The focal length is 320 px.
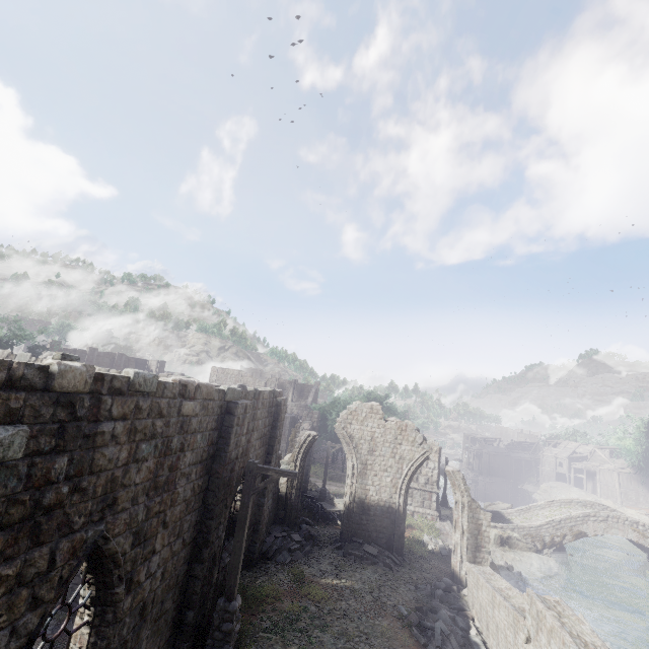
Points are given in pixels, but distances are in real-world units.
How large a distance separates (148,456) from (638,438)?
6585 cm

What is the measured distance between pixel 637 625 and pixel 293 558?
22.3 meters

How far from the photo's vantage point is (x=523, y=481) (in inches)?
2977

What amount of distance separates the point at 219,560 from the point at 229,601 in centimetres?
220

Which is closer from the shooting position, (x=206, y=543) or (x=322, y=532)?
(x=206, y=543)

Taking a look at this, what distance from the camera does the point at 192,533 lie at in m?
8.67

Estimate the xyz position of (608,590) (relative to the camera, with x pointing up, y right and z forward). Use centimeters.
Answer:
(-1960, 2094, 2389)

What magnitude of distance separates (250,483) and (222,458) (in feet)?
3.58

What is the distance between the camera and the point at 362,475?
18250 mm

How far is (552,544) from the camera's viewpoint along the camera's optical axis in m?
26.2

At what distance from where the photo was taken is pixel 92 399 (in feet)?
16.5

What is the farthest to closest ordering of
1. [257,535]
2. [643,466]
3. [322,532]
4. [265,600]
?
[643,466]
[322,532]
[257,535]
[265,600]

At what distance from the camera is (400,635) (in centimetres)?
1062

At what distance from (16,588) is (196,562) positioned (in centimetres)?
573

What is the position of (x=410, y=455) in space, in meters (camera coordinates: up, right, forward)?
(-7.35, 4.80, 18.17)

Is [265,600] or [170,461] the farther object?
[265,600]

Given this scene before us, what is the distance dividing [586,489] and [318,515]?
5845 cm

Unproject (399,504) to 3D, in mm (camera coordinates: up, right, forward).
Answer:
(-9707, 4020, 17500)

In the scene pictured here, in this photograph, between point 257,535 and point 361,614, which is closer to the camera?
point 361,614

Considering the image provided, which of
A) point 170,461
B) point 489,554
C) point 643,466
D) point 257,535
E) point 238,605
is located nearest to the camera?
point 170,461

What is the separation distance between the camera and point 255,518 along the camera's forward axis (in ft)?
46.3

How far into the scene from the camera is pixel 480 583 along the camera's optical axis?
38.9 ft

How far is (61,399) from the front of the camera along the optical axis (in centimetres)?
453
